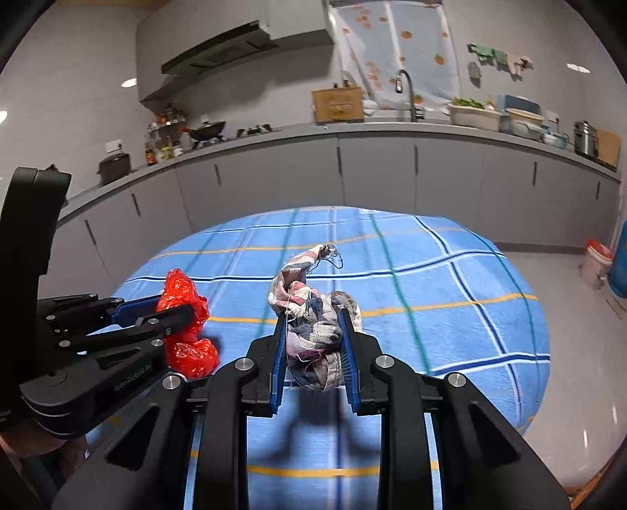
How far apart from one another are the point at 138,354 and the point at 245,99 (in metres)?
2.147

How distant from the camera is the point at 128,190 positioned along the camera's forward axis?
46.24 inches

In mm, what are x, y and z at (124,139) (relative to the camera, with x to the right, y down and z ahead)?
(-1629, -1028, 1460)

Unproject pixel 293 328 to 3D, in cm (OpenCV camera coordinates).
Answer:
(-0.8, 3.4, 11.2)

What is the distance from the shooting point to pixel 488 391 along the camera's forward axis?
0.128 meters

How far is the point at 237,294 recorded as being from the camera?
0.982 ft

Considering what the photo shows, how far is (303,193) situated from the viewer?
1426 mm

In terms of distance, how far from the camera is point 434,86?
1316 millimetres

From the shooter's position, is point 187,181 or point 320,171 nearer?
point 320,171

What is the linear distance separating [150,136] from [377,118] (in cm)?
203.8

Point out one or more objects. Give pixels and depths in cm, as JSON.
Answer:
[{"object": "cloth", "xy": [450, 298], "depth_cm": 22.9}, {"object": "dirty striped rag", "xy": [313, 321], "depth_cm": 11.3}]

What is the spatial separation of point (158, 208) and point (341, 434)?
5.811 feet

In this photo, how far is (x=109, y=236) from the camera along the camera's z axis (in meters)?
1.068

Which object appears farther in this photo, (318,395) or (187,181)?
(187,181)

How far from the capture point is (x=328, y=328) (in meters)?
0.109

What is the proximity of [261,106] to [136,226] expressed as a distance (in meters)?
1.330

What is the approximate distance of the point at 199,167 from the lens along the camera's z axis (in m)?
1.503

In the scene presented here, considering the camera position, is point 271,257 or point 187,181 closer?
point 271,257
